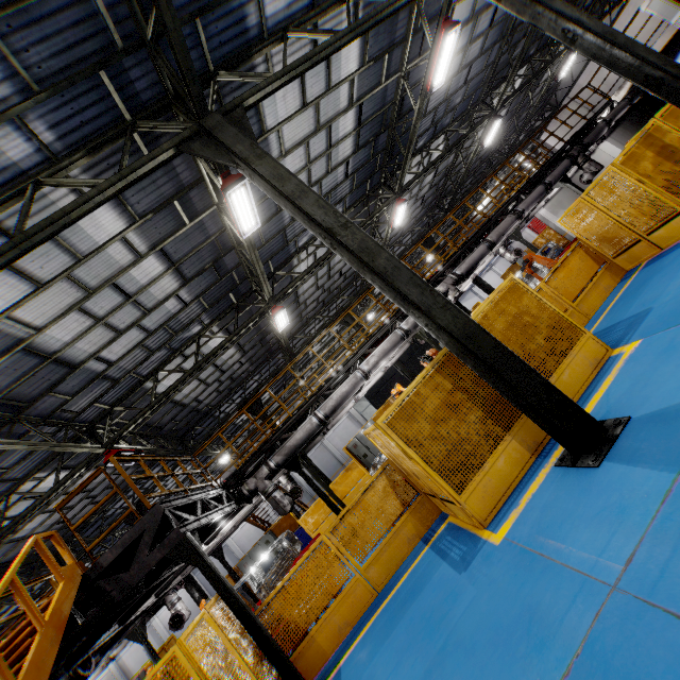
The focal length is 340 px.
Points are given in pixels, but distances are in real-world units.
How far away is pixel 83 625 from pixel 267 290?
939cm

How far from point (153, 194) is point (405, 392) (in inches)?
276

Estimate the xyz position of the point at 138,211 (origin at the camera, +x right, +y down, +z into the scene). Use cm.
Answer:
(-454, -289, 767)

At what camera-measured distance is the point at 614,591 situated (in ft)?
9.14

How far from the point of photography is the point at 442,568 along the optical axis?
5289 mm

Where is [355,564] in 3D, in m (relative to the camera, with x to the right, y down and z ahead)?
(0.30, 4.41, 6.67)

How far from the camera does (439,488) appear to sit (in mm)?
5355

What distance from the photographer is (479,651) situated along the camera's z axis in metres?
3.46

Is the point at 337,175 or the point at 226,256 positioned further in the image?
the point at 337,175

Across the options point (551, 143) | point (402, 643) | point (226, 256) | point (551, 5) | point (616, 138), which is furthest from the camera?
point (551, 143)

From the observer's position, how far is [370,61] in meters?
9.80

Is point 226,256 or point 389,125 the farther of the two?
point 389,125

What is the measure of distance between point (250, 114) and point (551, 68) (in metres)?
26.2

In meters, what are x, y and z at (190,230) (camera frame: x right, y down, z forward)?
(-4.03, -2.97, 9.17)

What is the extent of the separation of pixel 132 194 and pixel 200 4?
3.65 metres

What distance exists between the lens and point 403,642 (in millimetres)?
4672

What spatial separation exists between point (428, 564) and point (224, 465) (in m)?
30.7

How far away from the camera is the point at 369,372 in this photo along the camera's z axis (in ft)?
36.2

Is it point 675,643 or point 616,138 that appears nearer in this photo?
point 675,643

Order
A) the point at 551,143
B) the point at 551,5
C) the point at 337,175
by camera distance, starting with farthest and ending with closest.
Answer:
the point at 551,143 > the point at 337,175 > the point at 551,5

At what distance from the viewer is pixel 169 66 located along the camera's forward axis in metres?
5.77

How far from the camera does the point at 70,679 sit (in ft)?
27.1

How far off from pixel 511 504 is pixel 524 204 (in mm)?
12414
